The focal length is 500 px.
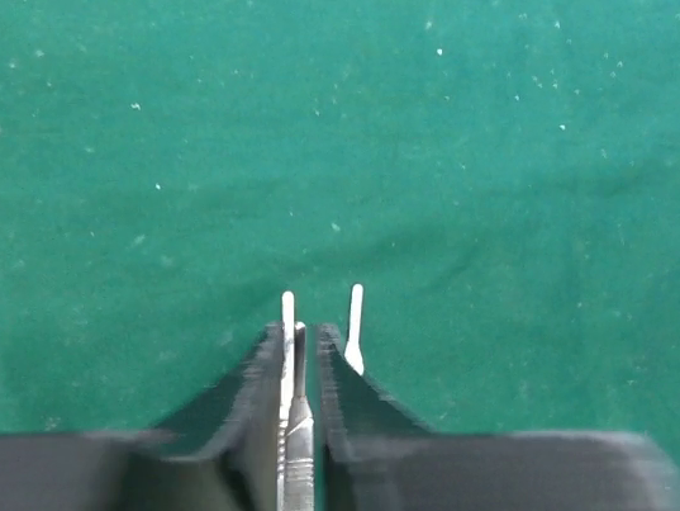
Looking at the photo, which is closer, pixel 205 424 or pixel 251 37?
pixel 205 424

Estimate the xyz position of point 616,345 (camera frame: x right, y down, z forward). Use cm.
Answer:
(12.0, 3.9, 21.5)

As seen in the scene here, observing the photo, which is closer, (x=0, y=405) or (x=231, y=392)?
(x=231, y=392)

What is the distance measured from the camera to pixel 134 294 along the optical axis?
16.6cm

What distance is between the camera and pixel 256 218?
0.588ft

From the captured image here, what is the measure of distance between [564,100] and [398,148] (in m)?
0.083

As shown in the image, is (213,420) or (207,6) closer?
(213,420)

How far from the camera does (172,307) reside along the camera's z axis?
16.9 cm

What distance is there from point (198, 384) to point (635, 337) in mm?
185

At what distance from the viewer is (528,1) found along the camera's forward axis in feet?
0.714

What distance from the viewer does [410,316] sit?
0.631 feet

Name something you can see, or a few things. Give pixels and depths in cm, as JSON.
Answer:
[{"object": "slim steel instrument", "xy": [296, 453], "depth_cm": 16.9}]

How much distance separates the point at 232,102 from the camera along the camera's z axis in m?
0.180

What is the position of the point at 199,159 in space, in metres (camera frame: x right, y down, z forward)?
(-0.050, -0.035, 0.176)

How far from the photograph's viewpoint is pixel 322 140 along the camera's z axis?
7.40 inches

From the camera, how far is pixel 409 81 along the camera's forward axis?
0.200 m

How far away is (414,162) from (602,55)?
109mm
